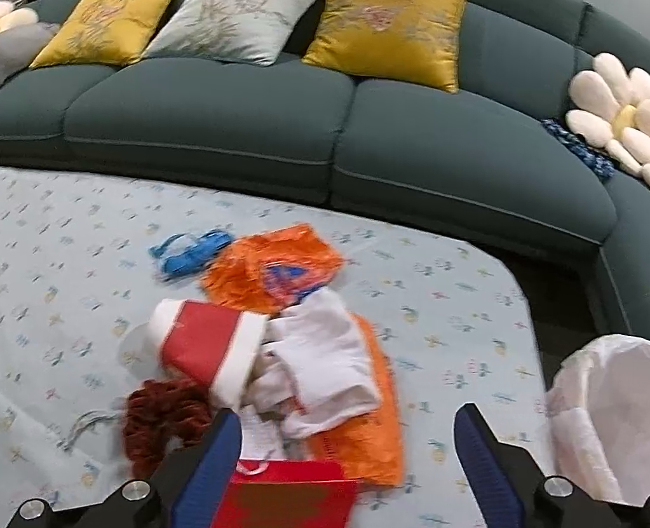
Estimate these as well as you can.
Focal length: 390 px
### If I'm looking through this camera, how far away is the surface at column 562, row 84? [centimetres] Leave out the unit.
106.1

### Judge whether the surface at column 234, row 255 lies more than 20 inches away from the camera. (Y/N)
N

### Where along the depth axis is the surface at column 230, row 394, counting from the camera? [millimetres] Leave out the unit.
263

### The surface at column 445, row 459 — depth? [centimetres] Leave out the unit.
27.0

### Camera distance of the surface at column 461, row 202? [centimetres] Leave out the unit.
79.8

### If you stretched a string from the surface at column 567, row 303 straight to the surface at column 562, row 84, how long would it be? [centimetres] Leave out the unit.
75.3

